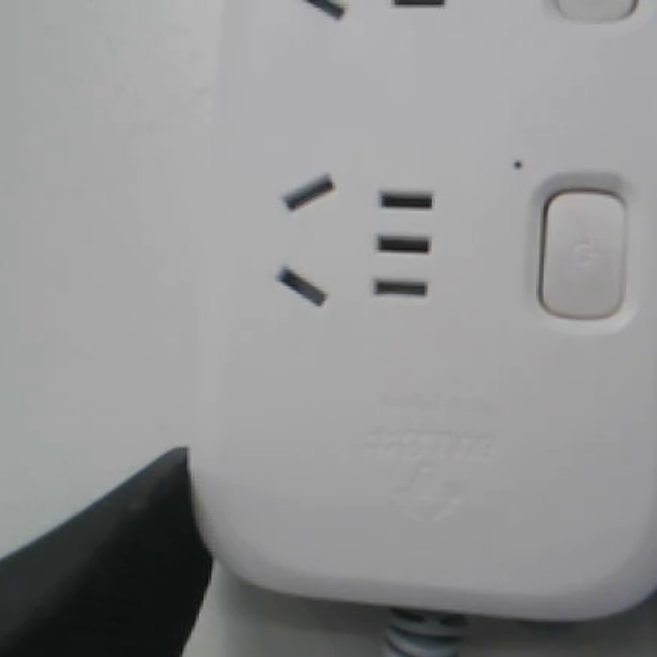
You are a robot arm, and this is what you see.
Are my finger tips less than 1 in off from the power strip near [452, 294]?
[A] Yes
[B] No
B
